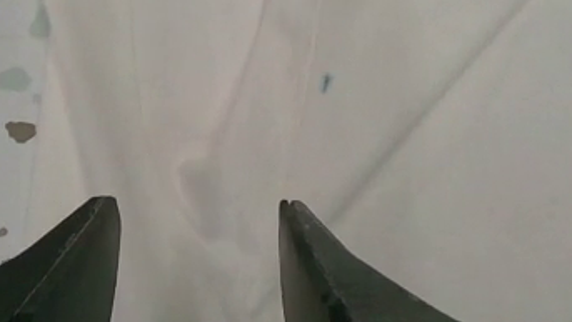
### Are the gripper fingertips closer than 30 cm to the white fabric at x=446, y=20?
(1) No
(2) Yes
2

